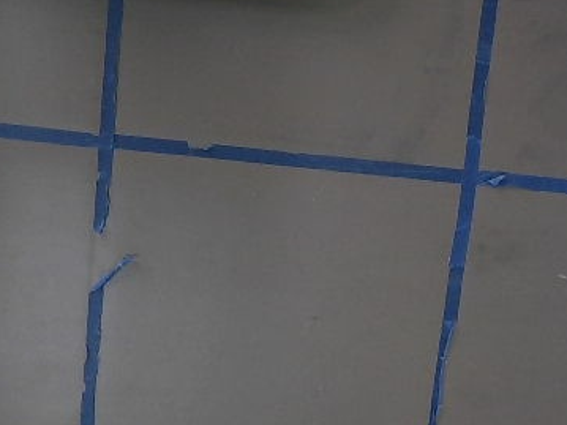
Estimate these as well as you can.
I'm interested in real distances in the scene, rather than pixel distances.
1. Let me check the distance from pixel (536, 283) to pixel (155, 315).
My estimate is 0.261 metres.
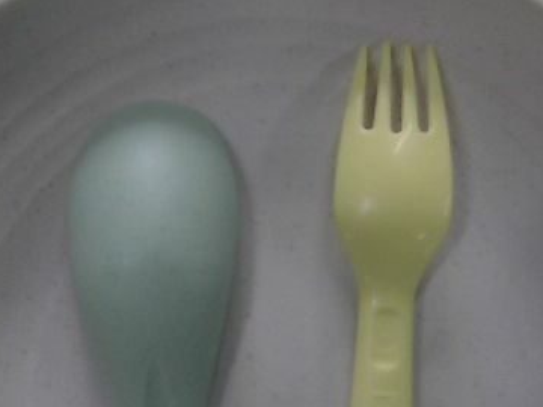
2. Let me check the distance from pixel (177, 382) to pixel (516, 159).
My estimate is 0.091 metres.
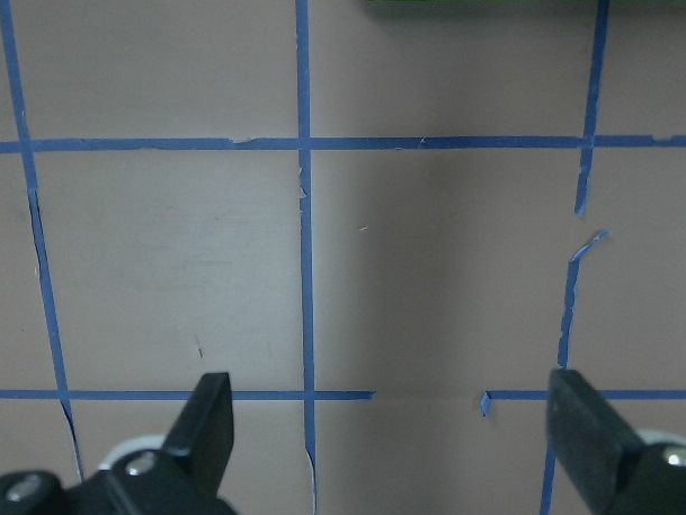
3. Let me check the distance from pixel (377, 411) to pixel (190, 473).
My estimate is 0.417 metres.
